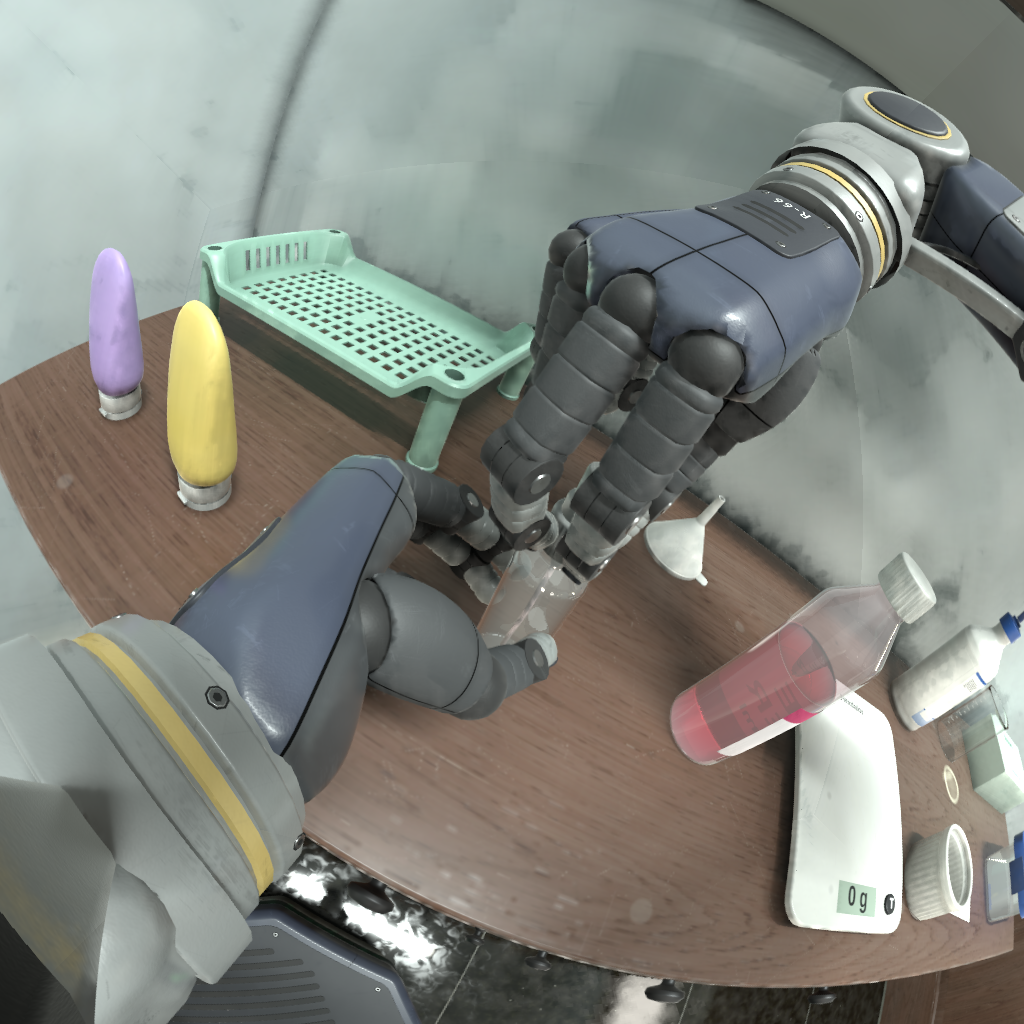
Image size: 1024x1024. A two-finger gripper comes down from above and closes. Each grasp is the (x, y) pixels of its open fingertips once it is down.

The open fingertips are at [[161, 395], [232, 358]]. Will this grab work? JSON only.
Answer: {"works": true}

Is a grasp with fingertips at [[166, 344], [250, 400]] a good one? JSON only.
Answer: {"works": true}

